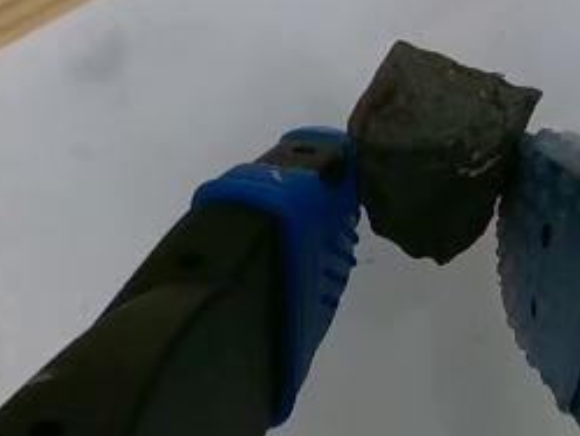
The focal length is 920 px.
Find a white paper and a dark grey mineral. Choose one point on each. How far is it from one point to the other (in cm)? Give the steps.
White paper: pixel (159, 145), depth ≈ 14.3 cm
Dark grey mineral: pixel (436, 145), depth ≈ 13.1 cm
Difference in the image plane ≈ 4.2 cm
Depth difference = 14.3 - 13.1 = 1.2 cm
Straight-line distance = √(difference in the image plane² + depth difference²) = √(4.2² + 1.2²) = 4.4 cm
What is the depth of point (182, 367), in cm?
8.8
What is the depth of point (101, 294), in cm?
15.0
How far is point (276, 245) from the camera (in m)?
0.12
